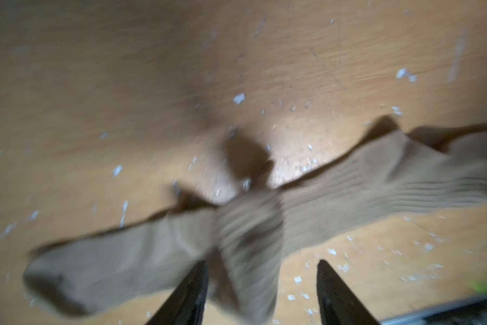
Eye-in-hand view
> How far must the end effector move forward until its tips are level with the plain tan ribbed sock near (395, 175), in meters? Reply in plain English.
The axial distance from the jaws to the plain tan ribbed sock near (395, 175) is 0.084 meters.
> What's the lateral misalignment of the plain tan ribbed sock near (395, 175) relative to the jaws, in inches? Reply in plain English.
The side-to-side move that centers the gripper on the plain tan ribbed sock near (395, 175) is 5.1 inches right.
